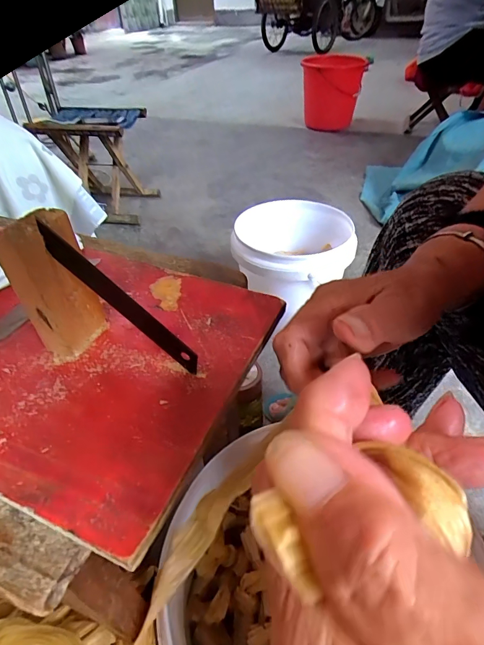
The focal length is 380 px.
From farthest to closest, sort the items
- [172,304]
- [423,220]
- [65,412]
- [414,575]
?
1. [423,220]
2. [172,304]
3. [65,412]
4. [414,575]

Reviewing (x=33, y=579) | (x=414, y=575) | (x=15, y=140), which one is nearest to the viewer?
(x=414, y=575)

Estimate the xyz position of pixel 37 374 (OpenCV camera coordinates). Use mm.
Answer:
(-111, 28, 207)

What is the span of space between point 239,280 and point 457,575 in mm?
238

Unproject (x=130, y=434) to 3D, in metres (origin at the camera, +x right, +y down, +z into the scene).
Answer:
(-0.052, 0.052, 0.178)

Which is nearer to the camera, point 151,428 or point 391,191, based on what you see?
point 151,428

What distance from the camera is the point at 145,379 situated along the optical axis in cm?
20.2

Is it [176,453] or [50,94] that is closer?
[176,453]

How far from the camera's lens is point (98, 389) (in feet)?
0.651

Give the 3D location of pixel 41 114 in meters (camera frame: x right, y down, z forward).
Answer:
(-0.842, -0.871, 1.596)

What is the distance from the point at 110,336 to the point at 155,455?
0.282 ft

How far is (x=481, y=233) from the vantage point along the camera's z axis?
26.1 centimetres

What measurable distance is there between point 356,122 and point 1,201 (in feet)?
6.770

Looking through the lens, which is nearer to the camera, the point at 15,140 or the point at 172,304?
the point at 172,304

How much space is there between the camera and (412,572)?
6.1 cm

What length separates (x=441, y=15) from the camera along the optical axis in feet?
5.921

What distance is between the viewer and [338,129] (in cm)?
207.4

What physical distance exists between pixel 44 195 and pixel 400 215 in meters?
0.467

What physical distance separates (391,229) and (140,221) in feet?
3.245

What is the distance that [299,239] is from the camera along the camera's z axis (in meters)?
0.867

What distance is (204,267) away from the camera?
296mm

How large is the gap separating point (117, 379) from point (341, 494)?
0.507 feet

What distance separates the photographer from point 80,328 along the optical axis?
21.5 centimetres
